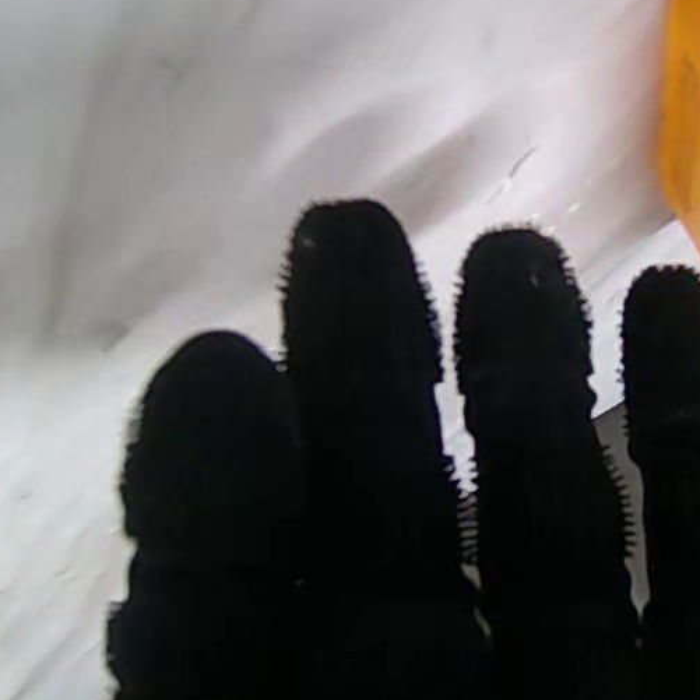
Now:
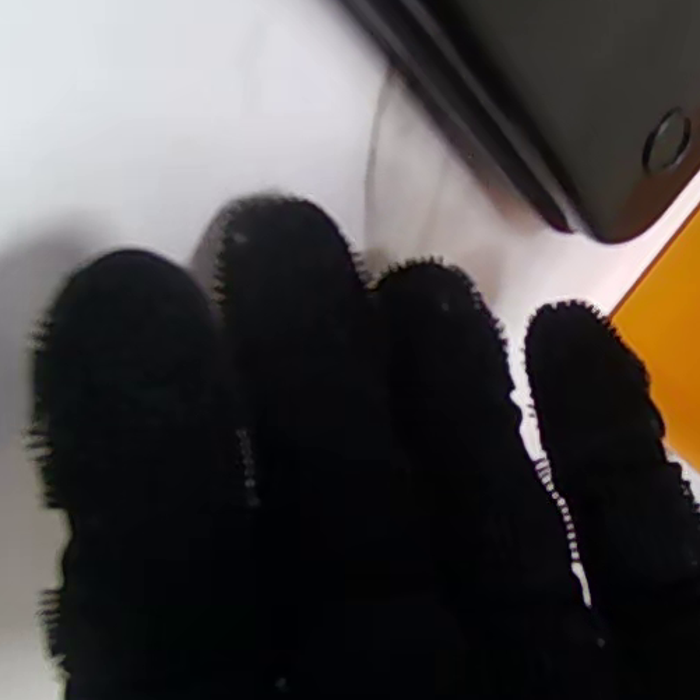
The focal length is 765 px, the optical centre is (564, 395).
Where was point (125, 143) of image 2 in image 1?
out of view
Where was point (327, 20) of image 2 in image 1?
out of view
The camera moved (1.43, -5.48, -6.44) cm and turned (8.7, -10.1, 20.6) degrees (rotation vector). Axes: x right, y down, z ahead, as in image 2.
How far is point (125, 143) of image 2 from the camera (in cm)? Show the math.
Same point in image 1: out of view, so can't triangulate
Depth by eye ≈ 8.7 cm
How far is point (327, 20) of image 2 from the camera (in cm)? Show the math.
Same point in image 1: out of view, so can't triangulate
Depth by eye ≈ 9.6 cm
